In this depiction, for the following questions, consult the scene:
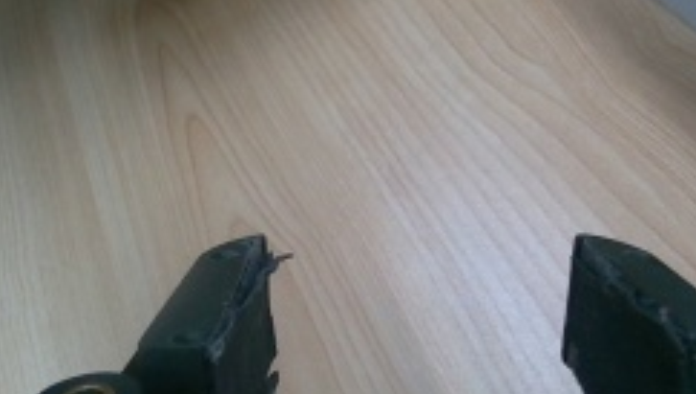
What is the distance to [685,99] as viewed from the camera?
0.224 m

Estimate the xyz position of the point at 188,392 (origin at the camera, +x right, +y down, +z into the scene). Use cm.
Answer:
(-1.8, 2.2, 6.8)

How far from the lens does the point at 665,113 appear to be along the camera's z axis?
22.2 cm

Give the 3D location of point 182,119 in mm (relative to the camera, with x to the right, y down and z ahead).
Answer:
(-67, -31, 262)

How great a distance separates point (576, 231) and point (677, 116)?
6.1cm

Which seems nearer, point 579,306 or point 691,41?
point 579,306

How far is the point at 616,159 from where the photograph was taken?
0.214 metres

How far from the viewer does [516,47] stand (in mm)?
252

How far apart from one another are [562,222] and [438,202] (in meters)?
0.042

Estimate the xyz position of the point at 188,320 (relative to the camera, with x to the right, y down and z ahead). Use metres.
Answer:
(-0.019, 0.015, 0.075)

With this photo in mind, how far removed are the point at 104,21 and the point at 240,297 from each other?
26.7 cm

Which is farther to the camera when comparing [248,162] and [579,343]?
[248,162]

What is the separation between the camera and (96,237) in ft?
0.772

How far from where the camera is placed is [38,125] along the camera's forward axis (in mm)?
276

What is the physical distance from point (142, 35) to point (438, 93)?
5.64 inches

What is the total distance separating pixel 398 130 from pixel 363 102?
0.069ft

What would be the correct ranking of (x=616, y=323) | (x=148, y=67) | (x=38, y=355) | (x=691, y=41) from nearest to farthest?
(x=616, y=323) < (x=38, y=355) < (x=691, y=41) < (x=148, y=67)

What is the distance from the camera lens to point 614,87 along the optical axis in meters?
0.233

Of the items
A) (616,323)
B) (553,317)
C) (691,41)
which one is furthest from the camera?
(691,41)

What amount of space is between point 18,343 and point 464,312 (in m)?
0.152

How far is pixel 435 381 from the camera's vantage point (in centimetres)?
18.1

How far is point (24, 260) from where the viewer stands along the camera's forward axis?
0.773ft
